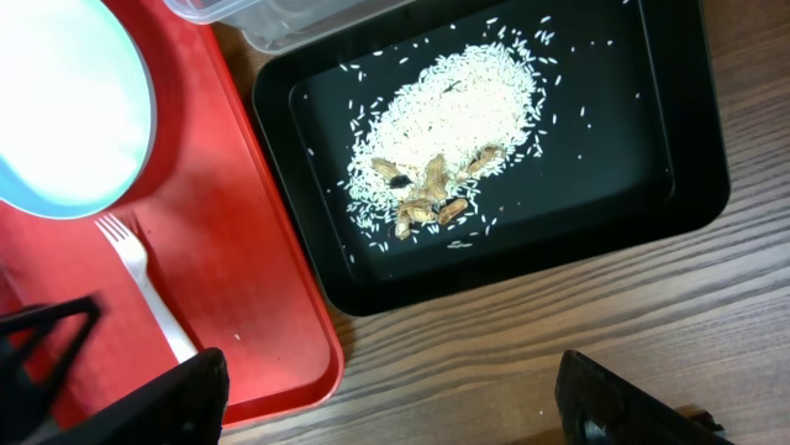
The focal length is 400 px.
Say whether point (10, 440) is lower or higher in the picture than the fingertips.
Point (10, 440) is lower in the picture.

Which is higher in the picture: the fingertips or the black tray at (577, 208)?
The black tray at (577, 208) is higher in the picture.

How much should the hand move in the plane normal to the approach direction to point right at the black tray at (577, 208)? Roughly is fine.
Move 0.13 m right and 0.04 m down.

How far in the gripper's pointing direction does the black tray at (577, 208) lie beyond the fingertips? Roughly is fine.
0.20 m in the pointing direction.

